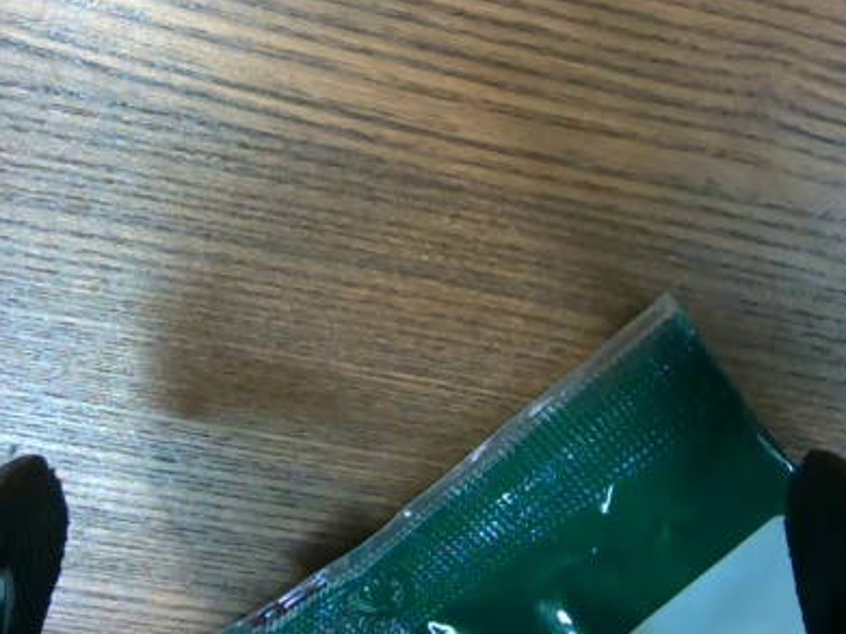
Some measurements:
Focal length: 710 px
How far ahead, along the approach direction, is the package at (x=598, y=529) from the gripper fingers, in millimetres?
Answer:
16
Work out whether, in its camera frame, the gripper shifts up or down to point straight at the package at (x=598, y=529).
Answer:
down
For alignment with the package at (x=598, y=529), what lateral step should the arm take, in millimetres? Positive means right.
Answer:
+30
